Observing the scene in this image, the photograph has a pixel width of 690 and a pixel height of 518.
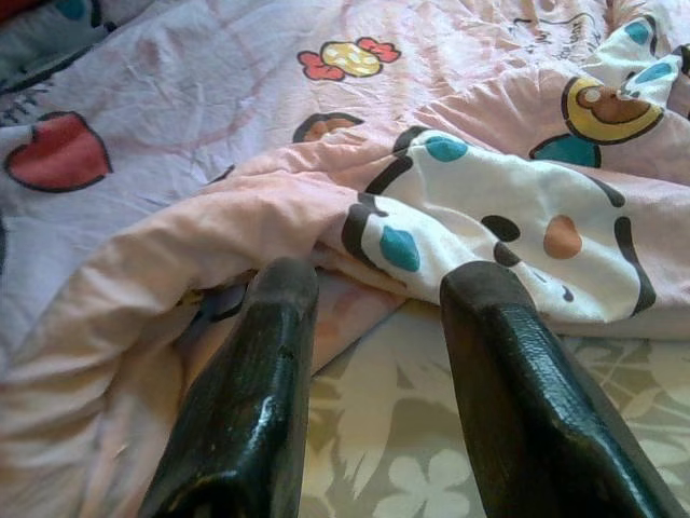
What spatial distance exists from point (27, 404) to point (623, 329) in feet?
1.080

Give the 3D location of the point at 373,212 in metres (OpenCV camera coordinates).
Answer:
(0.017, -0.025, 0.243)

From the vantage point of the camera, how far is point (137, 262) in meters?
0.197

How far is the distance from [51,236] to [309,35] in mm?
332

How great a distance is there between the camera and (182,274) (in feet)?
0.677

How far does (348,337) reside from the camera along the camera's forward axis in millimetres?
274

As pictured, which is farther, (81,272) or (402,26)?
(402,26)

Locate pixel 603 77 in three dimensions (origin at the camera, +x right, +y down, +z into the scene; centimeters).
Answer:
(26.5, -18.2, 43.6)

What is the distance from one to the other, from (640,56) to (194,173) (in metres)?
0.471

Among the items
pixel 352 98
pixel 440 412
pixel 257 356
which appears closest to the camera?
pixel 257 356

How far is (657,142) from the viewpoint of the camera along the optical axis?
0.312 m

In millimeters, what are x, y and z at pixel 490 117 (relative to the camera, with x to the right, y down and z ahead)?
(116, -110, 340)

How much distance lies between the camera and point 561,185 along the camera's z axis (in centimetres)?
27.9

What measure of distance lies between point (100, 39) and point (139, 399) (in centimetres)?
42.4

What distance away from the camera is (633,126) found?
1.013ft

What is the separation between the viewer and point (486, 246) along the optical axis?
0.877ft

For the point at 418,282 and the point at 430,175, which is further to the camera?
the point at 430,175

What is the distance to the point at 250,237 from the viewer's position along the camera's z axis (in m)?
0.214

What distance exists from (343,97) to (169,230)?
280 millimetres

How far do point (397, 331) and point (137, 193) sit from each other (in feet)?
0.708

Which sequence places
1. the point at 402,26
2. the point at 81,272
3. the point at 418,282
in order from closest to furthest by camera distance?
the point at 81,272 < the point at 418,282 < the point at 402,26

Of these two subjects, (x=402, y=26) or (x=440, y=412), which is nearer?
(x=440, y=412)

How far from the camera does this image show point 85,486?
0.183m
